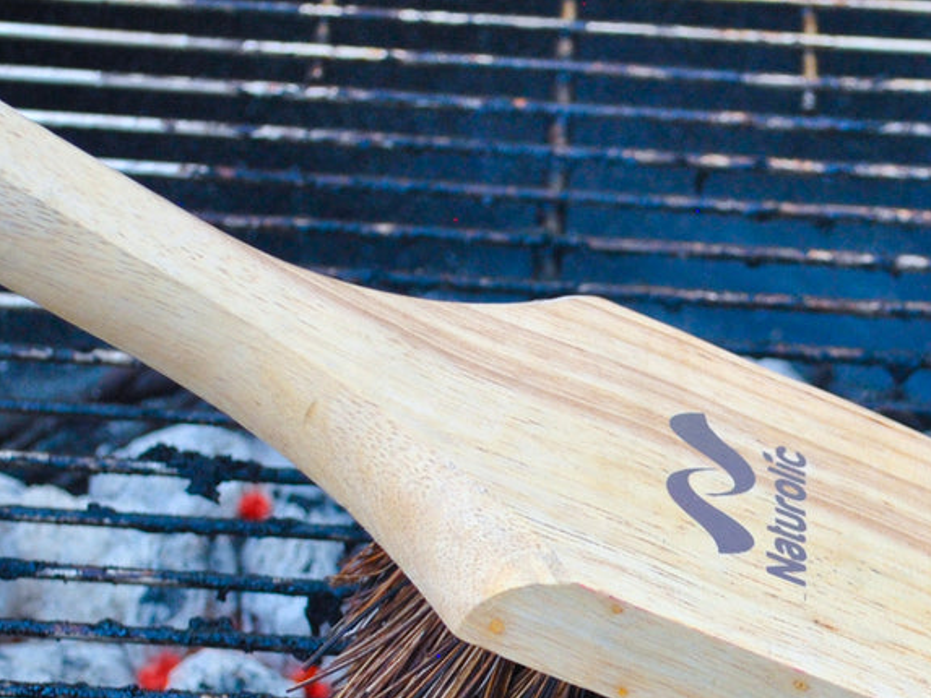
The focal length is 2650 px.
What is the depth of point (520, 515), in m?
0.440
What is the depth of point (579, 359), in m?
0.478
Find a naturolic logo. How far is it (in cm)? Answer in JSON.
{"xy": [740, 482], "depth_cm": 46.4}
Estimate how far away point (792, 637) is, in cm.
44.0
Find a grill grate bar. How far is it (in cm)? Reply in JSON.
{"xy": [912, 263], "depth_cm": 56.5}
